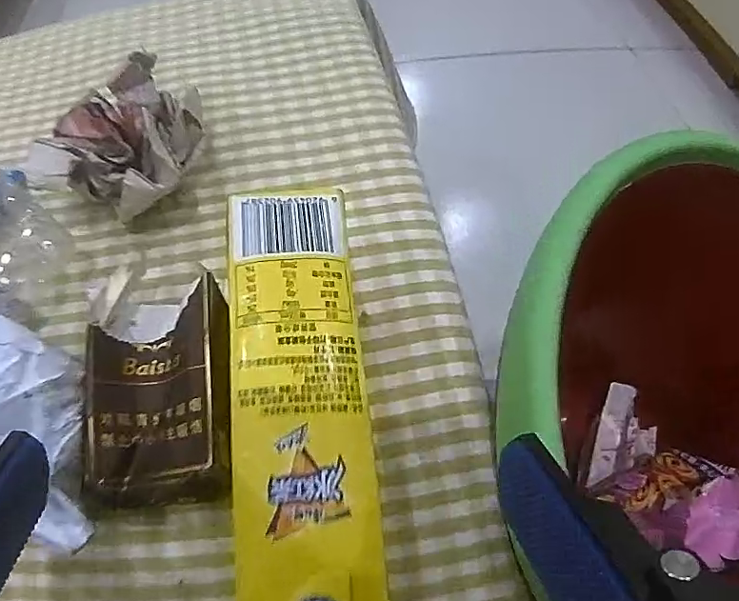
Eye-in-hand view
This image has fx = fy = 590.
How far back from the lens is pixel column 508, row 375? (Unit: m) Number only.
0.191
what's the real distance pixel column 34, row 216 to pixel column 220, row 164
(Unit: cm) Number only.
9.5
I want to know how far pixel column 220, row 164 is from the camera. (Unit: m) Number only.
0.262
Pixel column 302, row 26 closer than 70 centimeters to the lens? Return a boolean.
true
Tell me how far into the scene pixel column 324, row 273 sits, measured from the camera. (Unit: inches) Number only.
6.5
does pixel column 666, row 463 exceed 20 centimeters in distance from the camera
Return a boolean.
true
